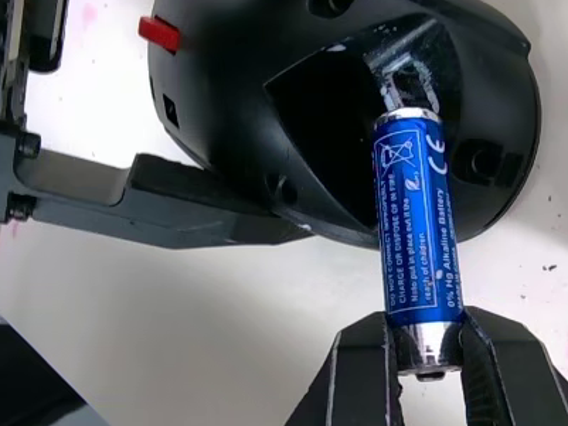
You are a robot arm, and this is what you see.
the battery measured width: 1.4 centimeters
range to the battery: 9.6 centimeters
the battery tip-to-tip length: 5.1 centimeters
